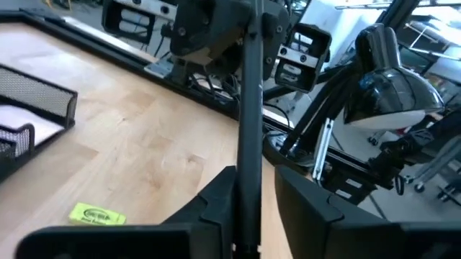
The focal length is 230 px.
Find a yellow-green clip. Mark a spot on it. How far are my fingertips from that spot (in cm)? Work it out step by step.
Where the fingertips would meet: at (253, 172), depth ~ 11.0 cm
Yellow-green clip: at (97, 214), depth ~ 23.6 cm
Ahead = object depth - fingertip depth = 23.6 - 11.0 = 12.6 cm
Right of the fingertips ~ -14.8 cm
Down from the fingertips ~ 6.5 cm
Total distance = sqrt(ahead**2 + right**2 + down**2) = sqrt(12.6**2 + (-14.8)**2 + 6.5**2) = 20.5 cm
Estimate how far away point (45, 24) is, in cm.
52.8
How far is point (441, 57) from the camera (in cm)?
446.3
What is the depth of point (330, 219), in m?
0.059
